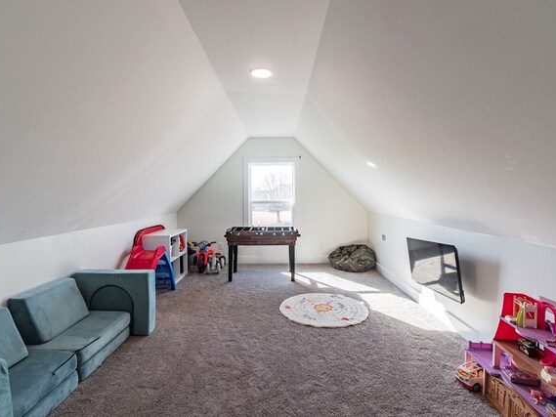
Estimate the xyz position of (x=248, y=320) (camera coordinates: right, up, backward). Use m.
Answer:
(-0.33, -1.24, -3.23)

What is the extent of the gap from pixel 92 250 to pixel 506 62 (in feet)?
12.3

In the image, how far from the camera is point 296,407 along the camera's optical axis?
75.6 inches

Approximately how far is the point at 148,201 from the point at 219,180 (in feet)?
6.62

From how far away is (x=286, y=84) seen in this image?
2.98 m

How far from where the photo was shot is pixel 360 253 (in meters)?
5.48

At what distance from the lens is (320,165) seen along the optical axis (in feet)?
19.1

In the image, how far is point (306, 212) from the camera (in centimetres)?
587

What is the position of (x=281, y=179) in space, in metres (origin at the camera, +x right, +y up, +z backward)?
(0.07, 0.59, -5.94)

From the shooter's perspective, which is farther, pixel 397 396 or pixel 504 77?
pixel 397 396

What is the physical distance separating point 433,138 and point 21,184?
8.68ft

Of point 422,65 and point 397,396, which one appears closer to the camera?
point 422,65

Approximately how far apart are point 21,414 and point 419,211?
372 centimetres

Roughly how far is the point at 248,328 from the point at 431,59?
275 cm

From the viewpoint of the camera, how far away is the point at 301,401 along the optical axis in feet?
6.49

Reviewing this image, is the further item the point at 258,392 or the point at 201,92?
the point at 201,92

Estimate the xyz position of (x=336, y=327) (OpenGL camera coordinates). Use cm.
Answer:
(61, -124, -307)

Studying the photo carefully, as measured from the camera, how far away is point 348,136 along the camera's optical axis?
3228 millimetres

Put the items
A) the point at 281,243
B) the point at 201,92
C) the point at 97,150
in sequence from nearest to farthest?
the point at 97,150, the point at 201,92, the point at 281,243

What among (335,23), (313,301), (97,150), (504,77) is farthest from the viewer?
(313,301)

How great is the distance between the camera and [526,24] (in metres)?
0.95

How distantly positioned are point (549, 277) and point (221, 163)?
4.80m

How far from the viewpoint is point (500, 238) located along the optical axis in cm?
240
